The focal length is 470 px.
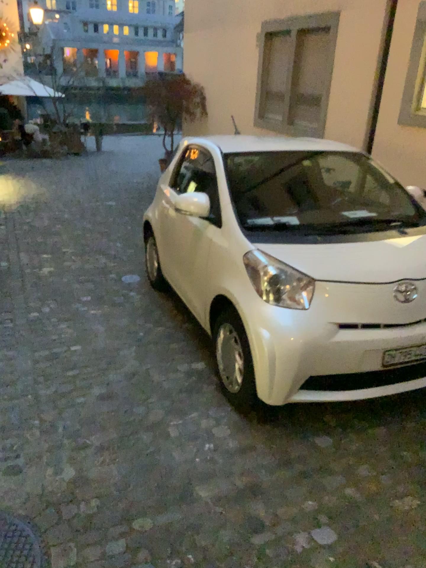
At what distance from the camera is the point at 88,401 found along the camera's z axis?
2.80 m

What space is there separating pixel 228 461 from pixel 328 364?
72cm

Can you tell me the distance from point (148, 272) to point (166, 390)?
5.81 ft

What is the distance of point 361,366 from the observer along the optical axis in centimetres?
255

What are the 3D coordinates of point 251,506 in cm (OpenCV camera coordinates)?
(17, 102, 213)

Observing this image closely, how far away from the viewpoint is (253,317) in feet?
8.10

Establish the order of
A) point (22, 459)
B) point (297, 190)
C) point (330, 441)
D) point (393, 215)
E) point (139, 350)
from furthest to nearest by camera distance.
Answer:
point (297, 190), point (139, 350), point (393, 215), point (330, 441), point (22, 459)

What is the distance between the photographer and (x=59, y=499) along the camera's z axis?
2.14 m

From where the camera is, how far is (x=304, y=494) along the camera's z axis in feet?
7.20

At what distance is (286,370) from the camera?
2420mm

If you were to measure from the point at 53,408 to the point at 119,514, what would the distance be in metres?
0.89

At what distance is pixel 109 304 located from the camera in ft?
13.6

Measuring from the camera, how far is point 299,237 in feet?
9.27

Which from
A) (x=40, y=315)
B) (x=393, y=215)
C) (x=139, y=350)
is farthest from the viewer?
(x=40, y=315)

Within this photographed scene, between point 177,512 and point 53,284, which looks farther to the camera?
point 53,284

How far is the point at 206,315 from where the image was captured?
321 cm

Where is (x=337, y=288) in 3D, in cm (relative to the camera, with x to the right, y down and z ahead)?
(66, 6, 248)

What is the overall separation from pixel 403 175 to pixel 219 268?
1760mm

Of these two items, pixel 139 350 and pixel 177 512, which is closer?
pixel 177 512

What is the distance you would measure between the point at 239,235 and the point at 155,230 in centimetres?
160

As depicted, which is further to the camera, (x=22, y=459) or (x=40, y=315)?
(x=40, y=315)

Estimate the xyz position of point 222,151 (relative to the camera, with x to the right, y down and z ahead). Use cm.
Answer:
(7, -96, 357)

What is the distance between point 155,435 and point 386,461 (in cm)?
120
